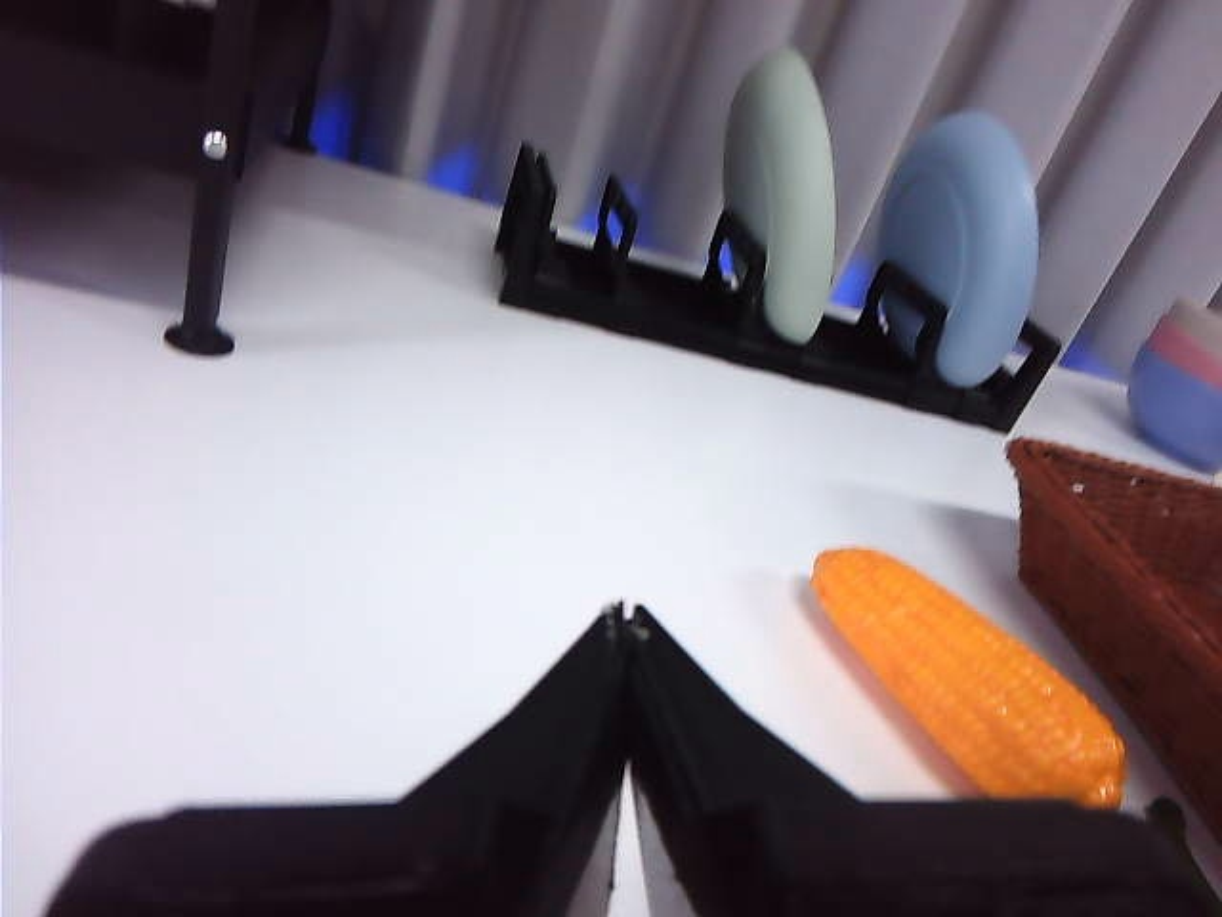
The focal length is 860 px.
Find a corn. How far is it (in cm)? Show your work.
Location: (965, 669)
Opposite edges: (920, 731), (1011, 635)
Size in pixels = sqrt((1011 - 920)^2 + (731 - 635)^2) = 132 px
Real size ≈ 4.7 cm
Depth = focal length * real size / size in pixels = 860 * 4.7 / 132 = 30.6 cm
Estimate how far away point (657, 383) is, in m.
0.532
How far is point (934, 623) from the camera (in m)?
0.317
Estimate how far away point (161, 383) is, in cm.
35.6
